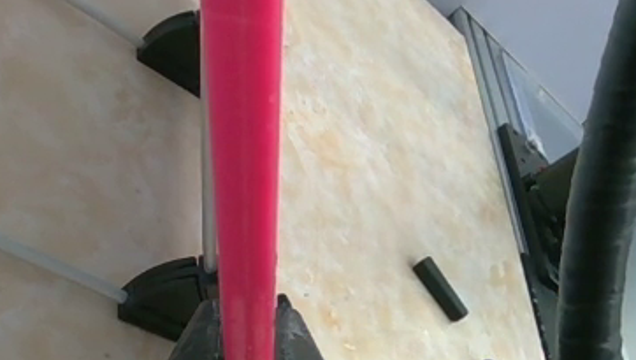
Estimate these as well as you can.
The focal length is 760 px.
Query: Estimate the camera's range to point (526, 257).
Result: 61.1 cm
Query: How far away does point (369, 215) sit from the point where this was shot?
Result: 45.7 cm
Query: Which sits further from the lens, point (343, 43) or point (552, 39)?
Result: point (552, 39)
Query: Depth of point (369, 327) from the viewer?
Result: 38.8 cm
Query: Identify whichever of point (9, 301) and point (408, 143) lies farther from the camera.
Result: point (408, 143)
